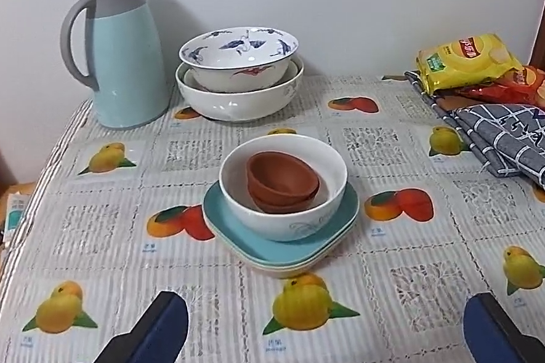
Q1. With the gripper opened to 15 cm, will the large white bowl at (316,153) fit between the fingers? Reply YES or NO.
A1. YES.

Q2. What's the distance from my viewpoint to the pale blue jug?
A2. Roughly 46.4 cm.

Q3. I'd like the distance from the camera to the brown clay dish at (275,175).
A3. Roughly 38.9 cm.

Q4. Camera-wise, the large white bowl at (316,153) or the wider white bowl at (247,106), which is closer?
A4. The large white bowl.

